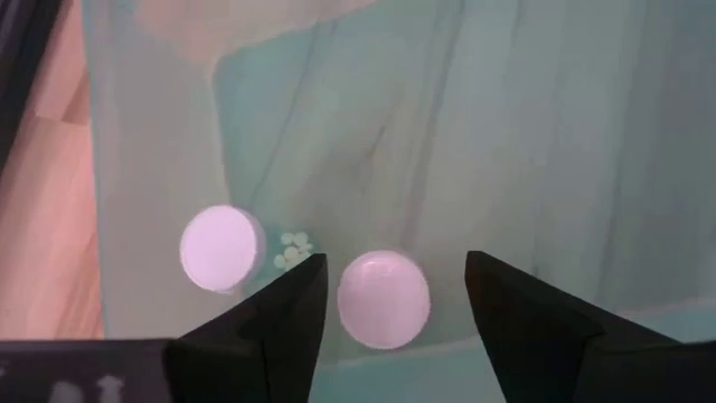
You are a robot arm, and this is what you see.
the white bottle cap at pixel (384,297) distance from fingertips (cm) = 1.7
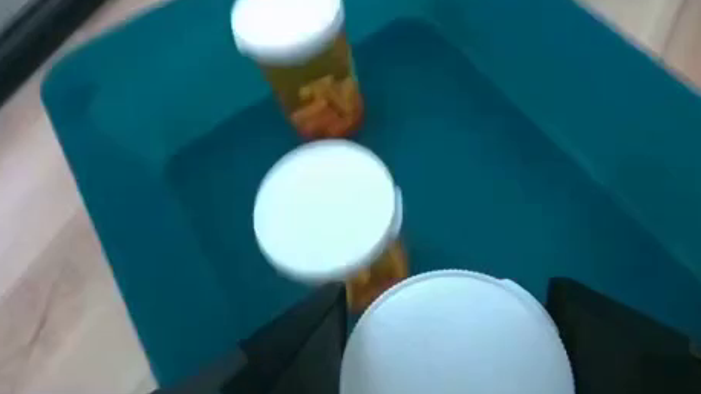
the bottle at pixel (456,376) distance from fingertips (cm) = 2.3
